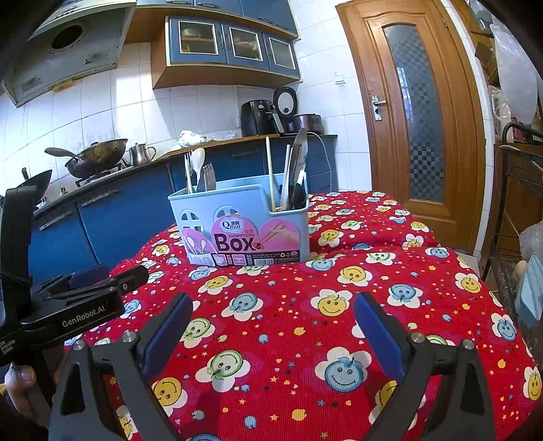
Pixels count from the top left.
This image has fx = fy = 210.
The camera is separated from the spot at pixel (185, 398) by 106 mm.
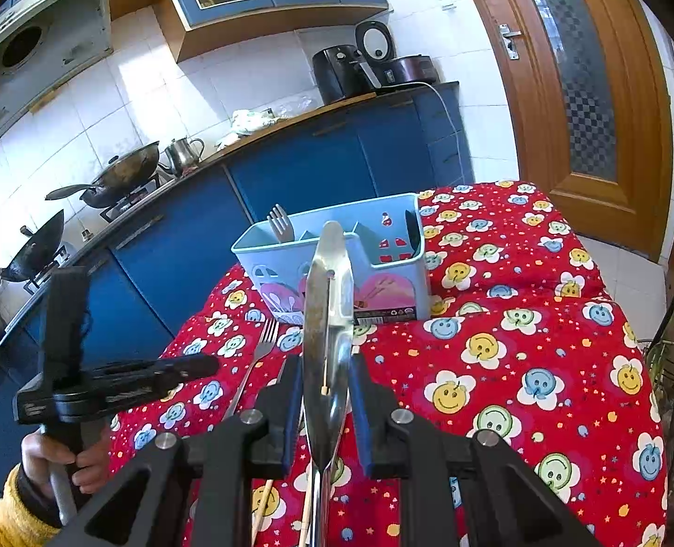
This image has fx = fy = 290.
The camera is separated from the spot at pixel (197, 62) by 906 mm.
